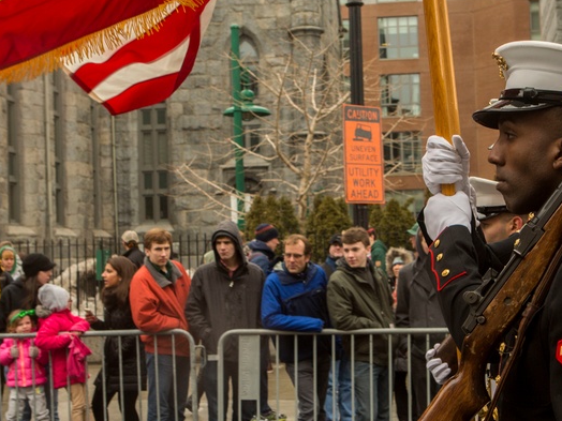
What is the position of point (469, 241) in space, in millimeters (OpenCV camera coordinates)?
(464, 77, 2508)

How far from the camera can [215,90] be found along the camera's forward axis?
27231 millimetres

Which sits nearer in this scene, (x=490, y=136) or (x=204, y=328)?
(x=204, y=328)

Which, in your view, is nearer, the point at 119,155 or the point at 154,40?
the point at 154,40

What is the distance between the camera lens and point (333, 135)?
81.7 feet

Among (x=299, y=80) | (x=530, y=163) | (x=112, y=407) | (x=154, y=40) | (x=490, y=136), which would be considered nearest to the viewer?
(x=530, y=163)

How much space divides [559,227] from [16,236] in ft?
66.7

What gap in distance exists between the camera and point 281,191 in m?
26.9

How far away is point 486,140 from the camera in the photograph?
199 feet

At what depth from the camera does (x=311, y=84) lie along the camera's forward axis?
83.6ft

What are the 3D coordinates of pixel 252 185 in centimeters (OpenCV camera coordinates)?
(-76, -66, 2796)

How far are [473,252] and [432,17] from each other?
1426 mm

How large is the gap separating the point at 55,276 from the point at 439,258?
1657 centimetres

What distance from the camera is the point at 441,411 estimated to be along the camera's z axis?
2060 mm

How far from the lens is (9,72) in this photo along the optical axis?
457cm

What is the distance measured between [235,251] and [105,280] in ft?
4.05

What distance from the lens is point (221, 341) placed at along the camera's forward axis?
788 cm

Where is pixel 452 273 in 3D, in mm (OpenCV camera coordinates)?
(402, 149, 2396)

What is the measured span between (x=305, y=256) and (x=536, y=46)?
615 centimetres

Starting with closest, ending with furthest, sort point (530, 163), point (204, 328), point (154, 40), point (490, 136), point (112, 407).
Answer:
point (530, 163) < point (154, 40) < point (204, 328) < point (112, 407) < point (490, 136)

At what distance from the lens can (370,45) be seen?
216ft

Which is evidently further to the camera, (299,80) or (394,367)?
(299,80)

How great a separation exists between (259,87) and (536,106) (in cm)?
2545
